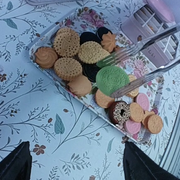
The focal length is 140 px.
> Relative to the gripper, where exactly is the green cookie at (112, 80): left/right, above/below, ahead/behind in cm? Number only. Count left and up and forward as positive.
-4.3, 1.1, 9.1
